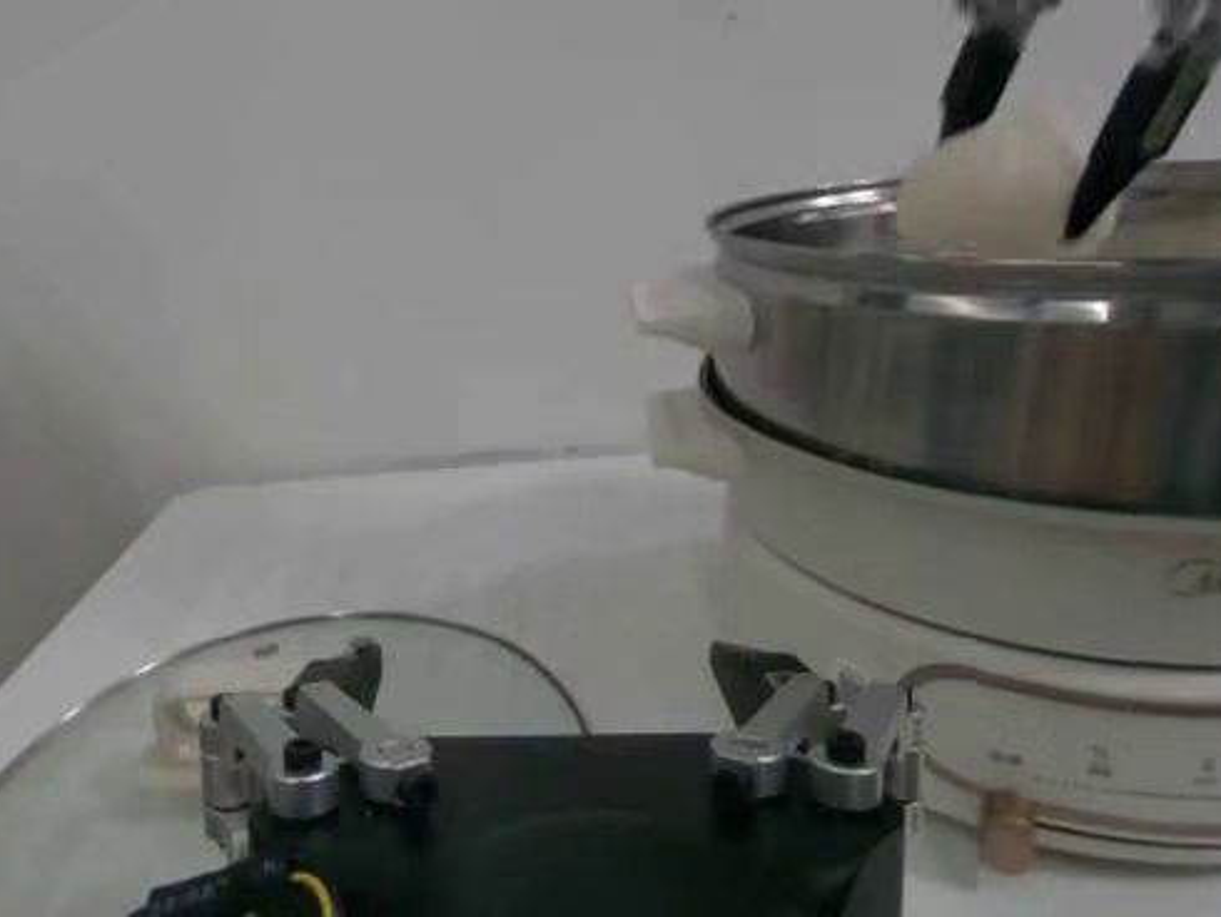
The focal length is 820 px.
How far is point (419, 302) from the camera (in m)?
0.653
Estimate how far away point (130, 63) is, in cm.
58.7
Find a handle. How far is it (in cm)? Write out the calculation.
Location: (688, 307)
Edge pixels: (631, 308), (751, 308)
Apparent size = 751 - 631 = 120 px
True size ≈ 5.0 cm
Distance from the camera = focal length × true size / apparent size = 820 × 5.0 / 120 = 34.2 cm
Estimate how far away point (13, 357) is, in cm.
67.1
